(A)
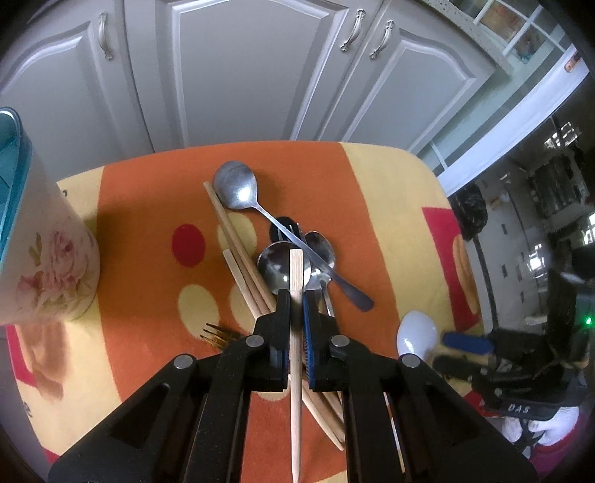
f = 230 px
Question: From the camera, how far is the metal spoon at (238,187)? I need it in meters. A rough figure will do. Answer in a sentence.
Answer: The picture puts the metal spoon at (238,187) at a depth of 0.18 meters.

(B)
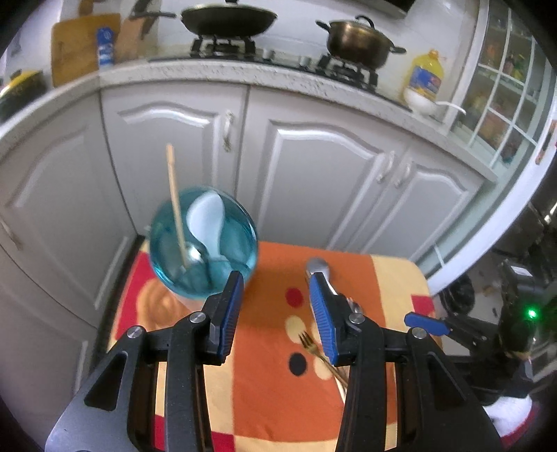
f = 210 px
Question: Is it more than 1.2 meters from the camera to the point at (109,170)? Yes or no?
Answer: No

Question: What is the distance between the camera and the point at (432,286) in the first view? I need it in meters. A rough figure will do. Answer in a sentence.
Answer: The depth of the point at (432,286) in the first view is 0.21 meters.

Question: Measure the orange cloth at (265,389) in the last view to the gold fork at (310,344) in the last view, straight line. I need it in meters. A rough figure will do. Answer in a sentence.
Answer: Going straight from the orange cloth at (265,389) in the last view to the gold fork at (310,344) in the last view covers 0.09 meters.

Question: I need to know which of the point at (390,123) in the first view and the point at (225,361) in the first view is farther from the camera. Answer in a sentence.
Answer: Comparing how far the point at (390,123) in the first view and the point at (225,361) in the first view are from the camera, the farther is the point at (390,123) in the first view.

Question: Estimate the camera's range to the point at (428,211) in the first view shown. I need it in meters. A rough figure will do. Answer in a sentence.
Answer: The depth of the point at (428,211) in the first view shown is 0.25 meters.

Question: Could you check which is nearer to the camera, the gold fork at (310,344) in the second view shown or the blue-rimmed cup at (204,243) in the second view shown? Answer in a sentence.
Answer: Weighing the gold fork at (310,344) in the second view shown against the blue-rimmed cup at (204,243) in the second view shown for camera distance, the nearer is the blue-rimmed cup.

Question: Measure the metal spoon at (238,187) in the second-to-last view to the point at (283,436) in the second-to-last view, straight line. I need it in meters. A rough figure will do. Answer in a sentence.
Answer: The real-world distance between the metal spoon at (238,187) in the second-to-last view and the point at (283,436) in the second-to-last view is approximately 0.20 meters.

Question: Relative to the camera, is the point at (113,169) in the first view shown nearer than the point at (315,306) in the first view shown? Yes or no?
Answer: No

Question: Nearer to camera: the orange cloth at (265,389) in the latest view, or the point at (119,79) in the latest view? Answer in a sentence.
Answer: Between the orange cloth at (265,389) in the latest view and the point at (119,79) in the latest view, the one more in the foreground is the orange cloth at (265,389) in the latest view.

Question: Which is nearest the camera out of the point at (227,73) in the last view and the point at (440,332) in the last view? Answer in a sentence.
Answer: Between the point at (227,73) in the last view and the point at (440,332) in the last view, the one that comes first in depth is the point at (440,332) in the last view.

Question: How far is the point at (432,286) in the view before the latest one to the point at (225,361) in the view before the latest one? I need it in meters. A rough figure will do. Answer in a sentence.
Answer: In the real scene, the point at (432,286) in the view before the latest one and the point at (225,361) in the view before the latest one are separated by 0.22 meters, point to point.

